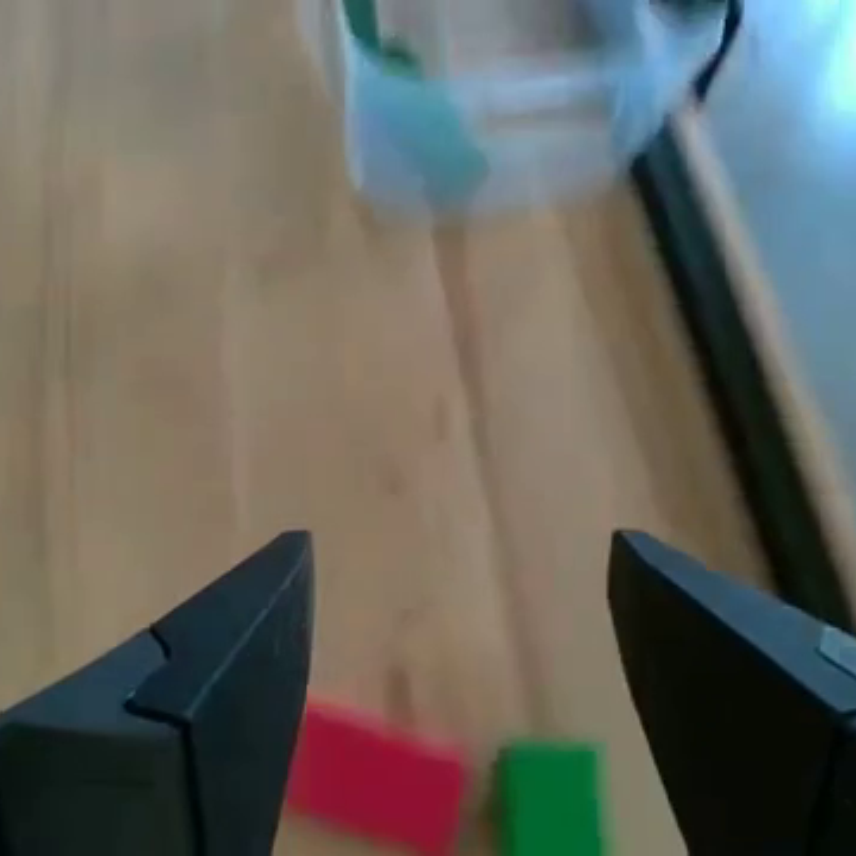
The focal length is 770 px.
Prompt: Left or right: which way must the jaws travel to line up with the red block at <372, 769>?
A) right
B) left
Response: B

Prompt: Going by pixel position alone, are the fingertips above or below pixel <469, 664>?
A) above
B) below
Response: A

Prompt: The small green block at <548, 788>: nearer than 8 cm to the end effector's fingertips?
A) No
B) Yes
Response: A

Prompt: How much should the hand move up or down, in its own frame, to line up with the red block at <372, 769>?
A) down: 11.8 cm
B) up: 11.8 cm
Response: A

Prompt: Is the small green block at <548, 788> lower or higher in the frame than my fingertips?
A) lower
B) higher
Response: A

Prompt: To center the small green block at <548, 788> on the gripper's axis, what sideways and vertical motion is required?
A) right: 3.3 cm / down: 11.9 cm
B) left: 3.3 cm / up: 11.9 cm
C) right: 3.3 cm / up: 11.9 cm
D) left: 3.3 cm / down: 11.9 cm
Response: A

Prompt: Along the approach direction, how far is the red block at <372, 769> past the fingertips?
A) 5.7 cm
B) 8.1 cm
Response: B

